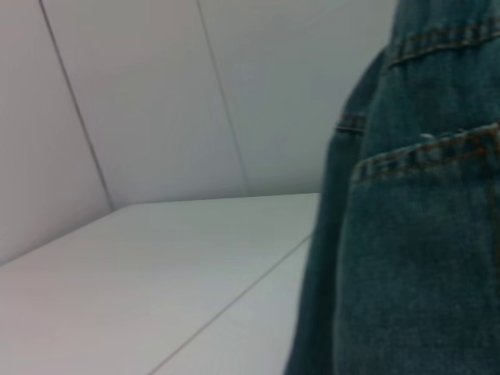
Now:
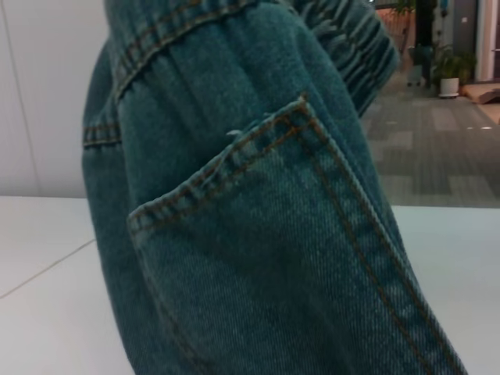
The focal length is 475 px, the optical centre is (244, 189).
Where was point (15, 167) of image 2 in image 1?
[227, 172]
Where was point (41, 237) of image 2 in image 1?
[265, 232]
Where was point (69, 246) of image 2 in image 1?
[293, 239]
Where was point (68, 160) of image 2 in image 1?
[272, 161]
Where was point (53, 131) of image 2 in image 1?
[257, 136]
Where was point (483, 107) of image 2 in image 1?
out of view
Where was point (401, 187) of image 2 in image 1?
out of view
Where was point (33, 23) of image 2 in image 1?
[233, 41]
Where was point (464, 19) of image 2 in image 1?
out of view
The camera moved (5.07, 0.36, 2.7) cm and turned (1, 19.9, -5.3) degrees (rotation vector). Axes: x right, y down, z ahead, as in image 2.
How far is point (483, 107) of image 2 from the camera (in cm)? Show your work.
In image 1: out of view, so can't triangulate
Estimated depth: about 365.4 cm
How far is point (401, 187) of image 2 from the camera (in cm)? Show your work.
In image 1: out of view, so can't triangulate
Estimated depth: about 208.5 cm
